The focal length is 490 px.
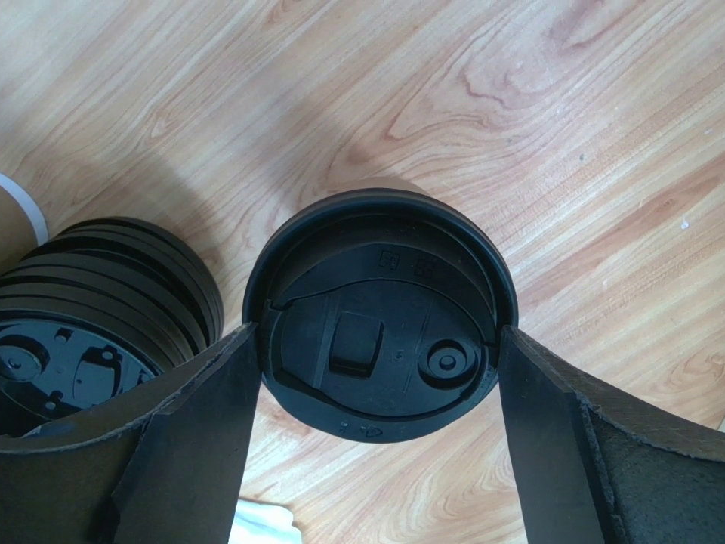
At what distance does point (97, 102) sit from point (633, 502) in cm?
24.8

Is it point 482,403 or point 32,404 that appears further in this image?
point 482,403

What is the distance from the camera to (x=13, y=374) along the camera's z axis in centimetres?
19.7

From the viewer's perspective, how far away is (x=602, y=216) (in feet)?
0.765

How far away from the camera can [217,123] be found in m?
0.226

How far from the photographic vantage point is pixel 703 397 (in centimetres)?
27.2

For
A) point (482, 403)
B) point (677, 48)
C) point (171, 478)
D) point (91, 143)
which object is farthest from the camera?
point (482, 403)

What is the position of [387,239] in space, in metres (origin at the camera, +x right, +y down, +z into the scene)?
(0.007, -0.009, 0.137)

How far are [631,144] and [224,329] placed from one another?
0.732ft

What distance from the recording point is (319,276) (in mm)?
140

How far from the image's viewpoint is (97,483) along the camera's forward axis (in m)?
0.064

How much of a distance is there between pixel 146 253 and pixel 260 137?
0.072 metres

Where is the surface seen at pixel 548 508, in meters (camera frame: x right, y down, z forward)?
(0.039, 0.049, 0.100)

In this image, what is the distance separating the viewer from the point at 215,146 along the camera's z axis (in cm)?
23.0

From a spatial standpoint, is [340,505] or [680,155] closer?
[680,155]

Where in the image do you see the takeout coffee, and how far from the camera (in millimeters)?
(381,329), 145 millimeters

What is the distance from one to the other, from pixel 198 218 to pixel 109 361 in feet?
0.265

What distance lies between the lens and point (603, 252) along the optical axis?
0.241m
